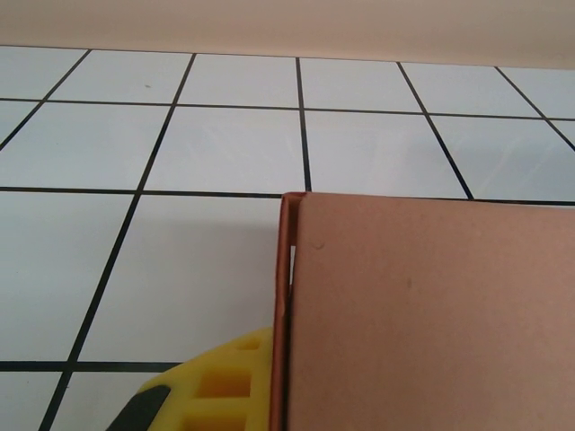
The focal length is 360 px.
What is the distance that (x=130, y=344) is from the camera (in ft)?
0.475

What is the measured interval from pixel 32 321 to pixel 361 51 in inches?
14.35

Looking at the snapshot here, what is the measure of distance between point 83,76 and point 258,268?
25.1cm

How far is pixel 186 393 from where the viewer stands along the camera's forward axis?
0.062m

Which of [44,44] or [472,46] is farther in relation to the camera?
[472,46]

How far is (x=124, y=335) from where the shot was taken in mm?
147

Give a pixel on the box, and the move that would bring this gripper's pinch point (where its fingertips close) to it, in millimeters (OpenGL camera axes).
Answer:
(431, 314), offset (25, 17, 30)

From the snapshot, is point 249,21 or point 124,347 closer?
point 124,347

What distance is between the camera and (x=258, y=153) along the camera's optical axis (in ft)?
0.776

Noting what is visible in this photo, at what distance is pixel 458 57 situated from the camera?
37.3 cm

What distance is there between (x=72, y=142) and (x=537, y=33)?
45.1 centimetres

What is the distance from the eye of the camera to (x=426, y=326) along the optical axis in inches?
2.47

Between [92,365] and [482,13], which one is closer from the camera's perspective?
[92,365]

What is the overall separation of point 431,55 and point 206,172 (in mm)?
293

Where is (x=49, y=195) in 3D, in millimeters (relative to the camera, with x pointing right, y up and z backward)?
(-135, 13, -202)

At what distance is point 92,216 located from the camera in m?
0.192

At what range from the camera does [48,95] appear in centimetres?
27.8

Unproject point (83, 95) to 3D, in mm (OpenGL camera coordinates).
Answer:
(-161, 97, -280)
